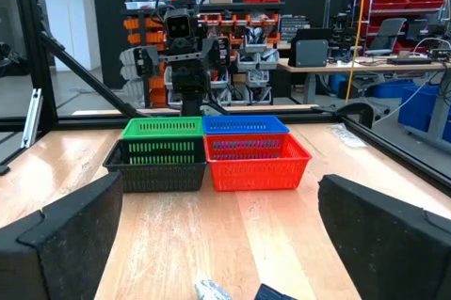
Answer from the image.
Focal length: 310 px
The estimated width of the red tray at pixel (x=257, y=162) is 14.1 centimetres.
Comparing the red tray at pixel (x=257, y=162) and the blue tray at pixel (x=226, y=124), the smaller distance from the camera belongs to the red tray.
